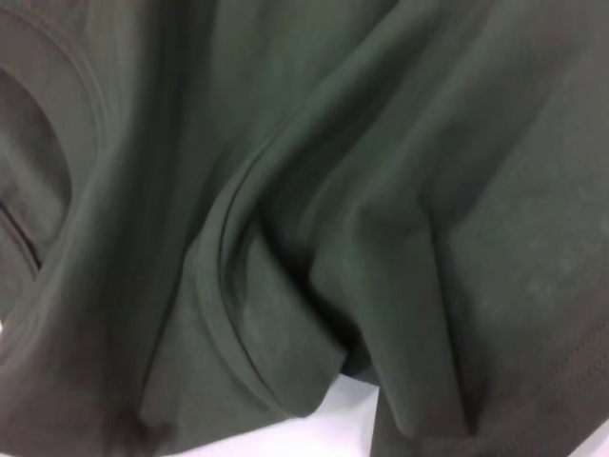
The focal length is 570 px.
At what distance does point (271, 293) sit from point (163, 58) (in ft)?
0.284

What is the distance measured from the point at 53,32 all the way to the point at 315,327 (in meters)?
0.141

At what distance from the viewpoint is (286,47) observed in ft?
0.619

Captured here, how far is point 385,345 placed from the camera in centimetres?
17.4

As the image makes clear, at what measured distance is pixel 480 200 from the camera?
0.585 feet

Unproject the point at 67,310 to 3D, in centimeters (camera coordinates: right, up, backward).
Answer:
(-7.3, -2.4, -17.6)

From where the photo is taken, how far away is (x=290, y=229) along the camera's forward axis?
0.619 ft

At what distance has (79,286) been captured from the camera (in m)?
0.178

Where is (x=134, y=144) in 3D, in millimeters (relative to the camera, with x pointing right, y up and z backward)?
(-56, 28, -186)

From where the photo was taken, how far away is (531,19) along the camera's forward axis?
0.167m

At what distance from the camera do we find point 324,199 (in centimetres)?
18.6

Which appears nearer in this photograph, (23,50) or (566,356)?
(566,356)

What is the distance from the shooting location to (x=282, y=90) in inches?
7.45

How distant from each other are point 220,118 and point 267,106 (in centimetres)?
1.8

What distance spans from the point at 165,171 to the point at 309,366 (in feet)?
0.262

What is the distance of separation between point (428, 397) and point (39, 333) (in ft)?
0.386

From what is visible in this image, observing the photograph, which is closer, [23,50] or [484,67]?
[484,67]

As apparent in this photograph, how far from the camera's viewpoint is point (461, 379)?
18.0 centimetres

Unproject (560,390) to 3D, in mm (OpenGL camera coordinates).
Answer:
(75, -47, -173)

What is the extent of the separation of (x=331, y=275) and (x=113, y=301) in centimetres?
7.1
